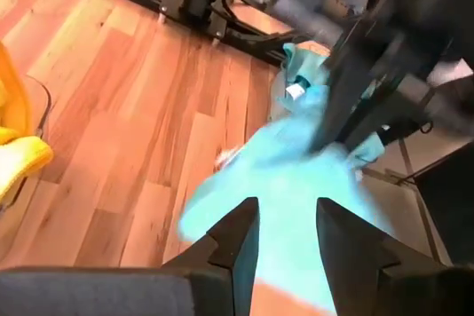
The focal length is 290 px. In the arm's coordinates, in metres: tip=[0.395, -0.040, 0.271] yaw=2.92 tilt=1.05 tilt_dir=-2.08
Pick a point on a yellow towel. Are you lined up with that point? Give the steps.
Yellow towel: at (15, 154)
Going straight down, the gripper lands at: (162, 315)
Offset right in the image ≈ -0.146 m
Offset up in the image ≈ 0.080 m
Image right, in the arm's axes = (cos(yaw), sin(yaw)) = (cos(2.92), sin(2.92)) = (-0.976, 0.220)
Image up, in the arm's axes = (-sin(yaw), cos(yaw)) = (-0.220, -0.976)
Move = offset right × image right + offset up × image up = -0.146 × (-0.976, 0.220) + 0.080 × (-0.220, -0.976) = (0.125, -0.110) m
Goal = tip + move = (0.395, -0.040) + (0.125, -0.110) = (0.520, -0.150) m
Length of the move = √(0.125² + (-0.110)²) = 0.167 m
Lined up (within 0.02 m)? 0.167 ≥ 0.02, so no
